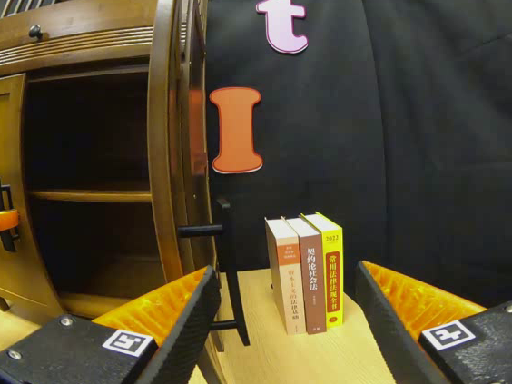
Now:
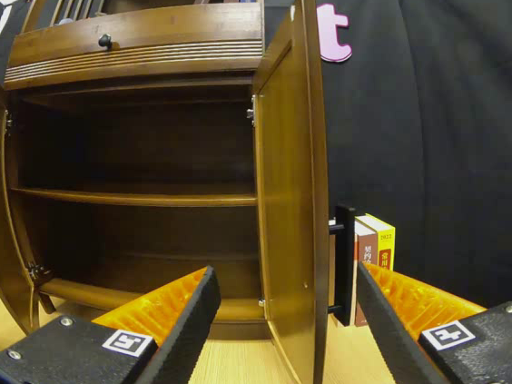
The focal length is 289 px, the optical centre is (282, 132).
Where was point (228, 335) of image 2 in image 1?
hidden
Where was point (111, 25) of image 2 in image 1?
[48, 16]
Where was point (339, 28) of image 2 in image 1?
[295, 19]
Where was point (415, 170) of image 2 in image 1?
[376, 165]
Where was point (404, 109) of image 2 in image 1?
[363, 102]
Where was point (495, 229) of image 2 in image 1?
[464, 227]
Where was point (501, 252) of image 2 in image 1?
[472, 252]
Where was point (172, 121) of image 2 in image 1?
[117, 116]
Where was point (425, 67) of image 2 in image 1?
[386, 59]
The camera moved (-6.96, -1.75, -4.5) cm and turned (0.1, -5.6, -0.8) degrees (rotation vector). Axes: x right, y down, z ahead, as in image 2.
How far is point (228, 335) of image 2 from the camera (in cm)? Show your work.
Match in image 1: hidden, so can't triangulate
Depth: about 48.5 cm
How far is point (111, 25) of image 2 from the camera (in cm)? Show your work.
Match in image 1: (48, 16)
Lens distortion: too large to triangulate
Depth: about 44.0 cm
